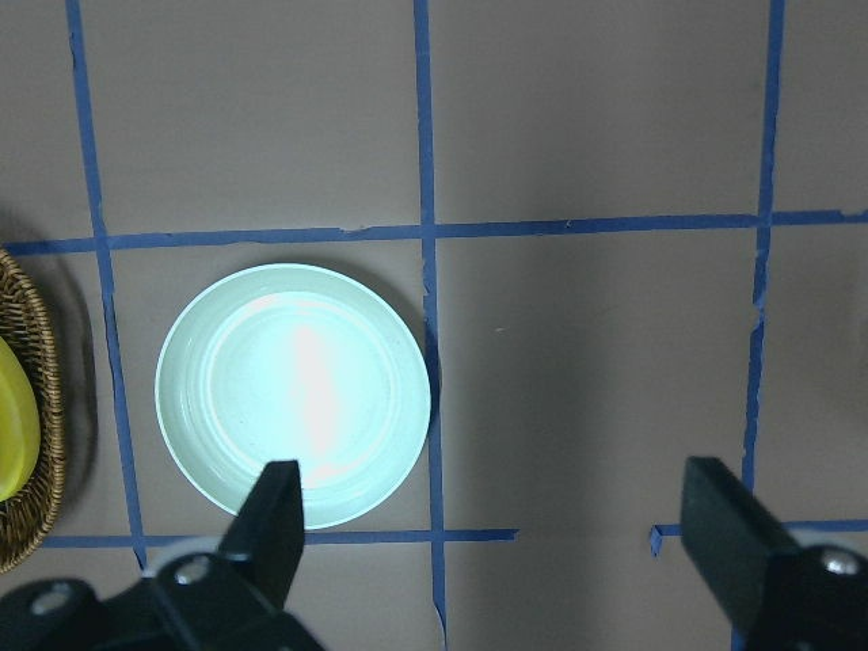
gap between jaw tips and the plate near (288, 362), in meters?
0.332
